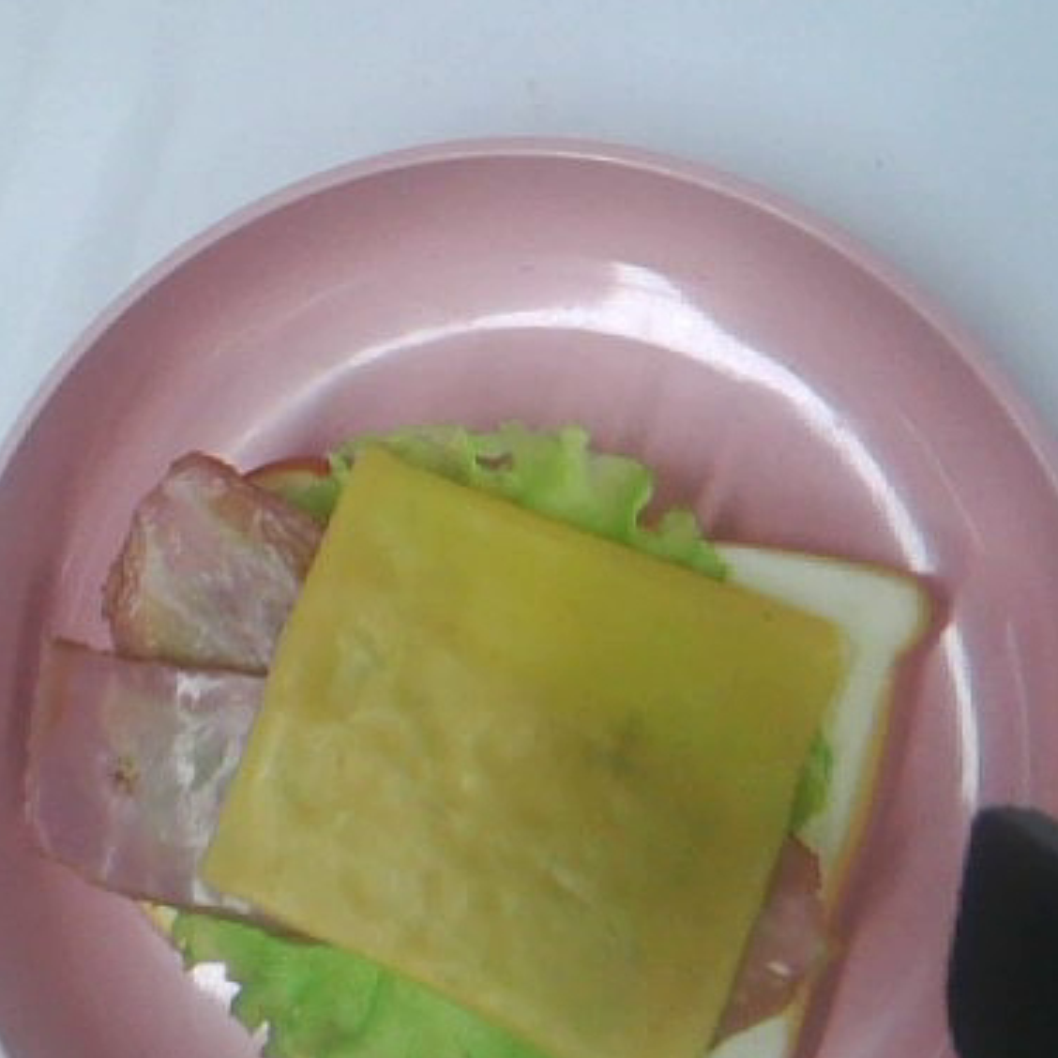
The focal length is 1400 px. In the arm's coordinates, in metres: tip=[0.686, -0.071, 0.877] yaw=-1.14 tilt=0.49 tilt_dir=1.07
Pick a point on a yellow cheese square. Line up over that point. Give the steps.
Yellow cheese square: at (533, 733)
Where the gripper would land: (583, 784)
Error right in the picture ≈ -0.008 m
Error up in the picture ≈ 0.008 m
Picture right, in the arm's axes = (cos(yaw), sin(yaw)) = (cos(-1.14), sin(-1.14)) = (0.418, -0.909)
Picture up, in the arm's axes = (-sin(yaw), cos(yaw)) = (0.909, 0.418)
Move = error right × picture right + error up × picture up = -0.008 × (0.418, -0.909) + 0.008 × (0.909, 0.418) = (0.004, 0.011) m
Goal = tip + move = (0.686, -0.071) + (0.004, 0.011) = (0.690, -0.060) m
Length of the move = √(0.004² + 0.011²) = 0.012 m
Already lined up (within 0.02 m)? 0.012 < 0.02, so yes
